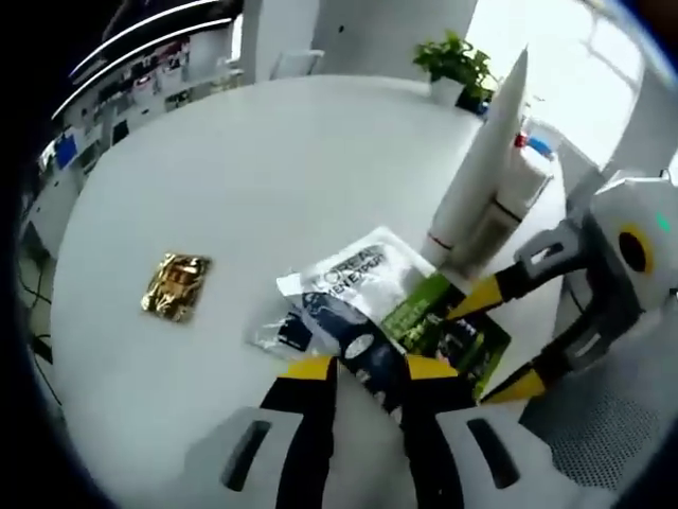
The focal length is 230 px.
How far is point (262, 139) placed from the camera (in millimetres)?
303

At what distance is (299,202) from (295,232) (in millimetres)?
43

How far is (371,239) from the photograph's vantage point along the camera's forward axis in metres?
0.200

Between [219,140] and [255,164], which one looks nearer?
[255,164]

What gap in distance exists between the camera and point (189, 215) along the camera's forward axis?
0.624 ft

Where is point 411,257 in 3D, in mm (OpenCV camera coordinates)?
(45, -3, 194)

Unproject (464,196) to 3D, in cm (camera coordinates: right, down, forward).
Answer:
(6.8, -4.2, 13.2)

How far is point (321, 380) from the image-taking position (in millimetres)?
81

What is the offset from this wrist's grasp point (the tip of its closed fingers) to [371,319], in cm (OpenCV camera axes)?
(1.0, -0.9, 2.9)

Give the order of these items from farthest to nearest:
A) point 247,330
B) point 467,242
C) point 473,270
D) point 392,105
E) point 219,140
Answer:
point 392,105
point 219,140
point 473,270
point 467,242
point 247,330

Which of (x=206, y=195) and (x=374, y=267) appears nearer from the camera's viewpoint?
(x=374, y=267)

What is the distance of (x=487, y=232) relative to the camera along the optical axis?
145 millimetres

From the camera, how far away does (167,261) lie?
15.4cm

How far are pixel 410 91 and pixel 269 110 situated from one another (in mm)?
714

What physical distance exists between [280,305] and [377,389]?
8.9 centimetres

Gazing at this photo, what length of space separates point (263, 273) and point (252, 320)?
0.040 m

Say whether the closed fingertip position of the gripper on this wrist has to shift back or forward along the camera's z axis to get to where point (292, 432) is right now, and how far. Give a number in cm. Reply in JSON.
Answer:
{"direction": "back", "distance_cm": 7.3}

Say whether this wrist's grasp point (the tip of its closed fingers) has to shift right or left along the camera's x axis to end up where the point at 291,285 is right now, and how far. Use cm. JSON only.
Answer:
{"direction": "left", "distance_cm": 4.9}

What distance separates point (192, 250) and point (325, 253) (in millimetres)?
129

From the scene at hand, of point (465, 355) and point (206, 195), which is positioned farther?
point (206, 195)

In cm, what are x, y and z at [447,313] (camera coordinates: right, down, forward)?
(6.8, 4.1, 16.2)

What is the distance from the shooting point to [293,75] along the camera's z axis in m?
0.842

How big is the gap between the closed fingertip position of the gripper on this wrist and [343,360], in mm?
19

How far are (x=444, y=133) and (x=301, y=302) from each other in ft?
1.654

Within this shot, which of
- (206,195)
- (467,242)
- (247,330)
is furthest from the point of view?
(206,195)

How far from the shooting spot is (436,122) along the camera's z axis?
49.8cm

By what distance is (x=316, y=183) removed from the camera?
0.241m
